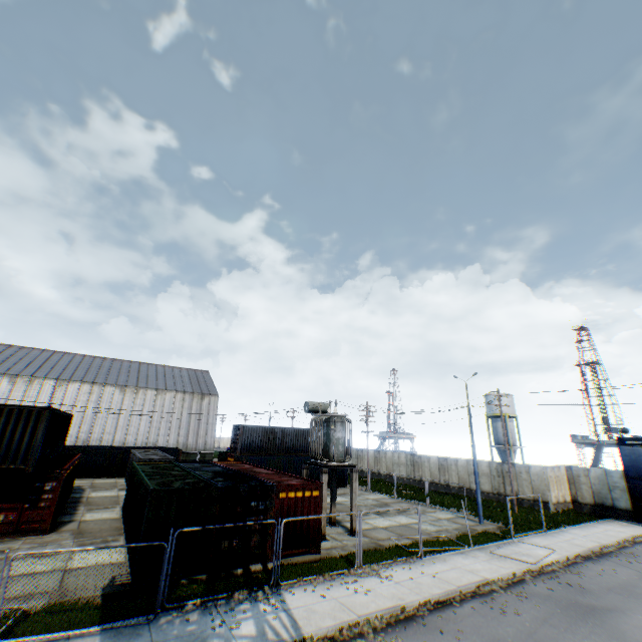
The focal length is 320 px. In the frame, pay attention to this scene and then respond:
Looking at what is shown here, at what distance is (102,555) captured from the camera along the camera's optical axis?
13766mm

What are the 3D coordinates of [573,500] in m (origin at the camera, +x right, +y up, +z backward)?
(22.06, -15.65, -28.06)

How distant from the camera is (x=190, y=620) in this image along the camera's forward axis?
30.6 feet

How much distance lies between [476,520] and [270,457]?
18.4 metres

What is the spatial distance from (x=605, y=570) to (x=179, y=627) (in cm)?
1870

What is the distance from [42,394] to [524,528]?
57.2m

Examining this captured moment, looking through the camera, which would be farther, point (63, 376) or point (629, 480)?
point (63, 376)

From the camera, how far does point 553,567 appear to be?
15.2 metres

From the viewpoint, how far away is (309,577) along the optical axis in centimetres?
1209

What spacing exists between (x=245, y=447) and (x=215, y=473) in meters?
15.5

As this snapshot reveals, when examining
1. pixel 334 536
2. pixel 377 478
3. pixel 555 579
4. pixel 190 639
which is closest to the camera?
pixel 190 639

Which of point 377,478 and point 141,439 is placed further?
point 141,439

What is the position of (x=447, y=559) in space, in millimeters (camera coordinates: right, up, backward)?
(5961, -11191, -15078)

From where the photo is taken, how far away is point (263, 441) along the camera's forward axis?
34.3 m

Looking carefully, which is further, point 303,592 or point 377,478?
point 377,478

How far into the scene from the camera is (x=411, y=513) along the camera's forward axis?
24.3m

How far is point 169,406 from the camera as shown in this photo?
52.3 m

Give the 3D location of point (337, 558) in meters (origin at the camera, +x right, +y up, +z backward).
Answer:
(0.74, -10.67, -14.44)

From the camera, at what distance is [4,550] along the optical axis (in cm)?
1384

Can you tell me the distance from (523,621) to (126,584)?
1344cm

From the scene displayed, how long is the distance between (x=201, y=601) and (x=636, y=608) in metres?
15.4

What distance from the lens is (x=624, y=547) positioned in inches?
741

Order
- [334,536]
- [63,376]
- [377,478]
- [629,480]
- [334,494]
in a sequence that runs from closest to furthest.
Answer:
[334,536], [334,494], [629,480], [377,478], [63,376]
